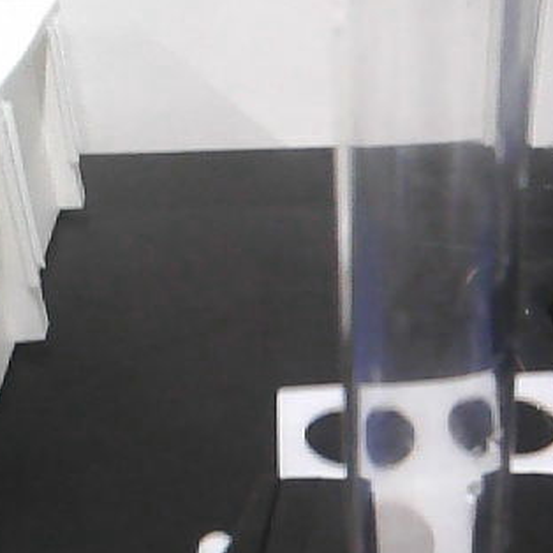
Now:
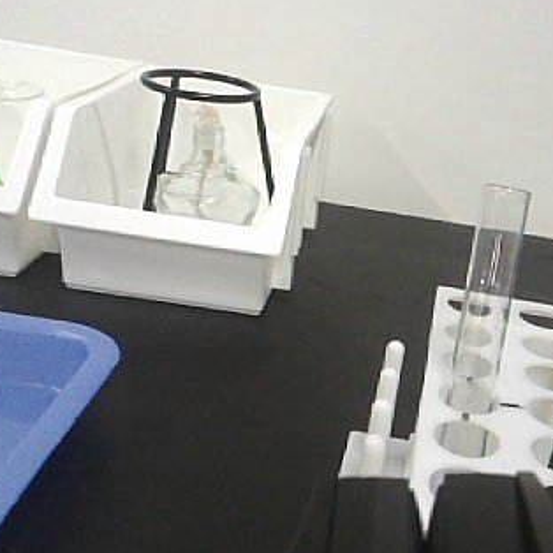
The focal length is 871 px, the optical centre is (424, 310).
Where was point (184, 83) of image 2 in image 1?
out of view
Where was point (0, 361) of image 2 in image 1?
out of view
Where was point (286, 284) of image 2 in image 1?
[35, 330]
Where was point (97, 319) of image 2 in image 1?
out of view
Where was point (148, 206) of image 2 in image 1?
out of view
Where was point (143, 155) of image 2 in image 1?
out of view
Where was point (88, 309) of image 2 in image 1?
out of view
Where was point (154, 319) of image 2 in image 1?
out of view
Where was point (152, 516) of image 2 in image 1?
out of view
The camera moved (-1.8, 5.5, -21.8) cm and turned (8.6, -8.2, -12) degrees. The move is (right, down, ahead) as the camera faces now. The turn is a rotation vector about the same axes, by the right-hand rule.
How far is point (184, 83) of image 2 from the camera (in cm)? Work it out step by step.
Match in image 1: out of view, so can't triangulate
Estimated depth ≈ 64.5 cm
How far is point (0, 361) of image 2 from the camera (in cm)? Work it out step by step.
Match in image 1: out of view, so can't triangulate
Estimated depth ≈ 45.4 cm
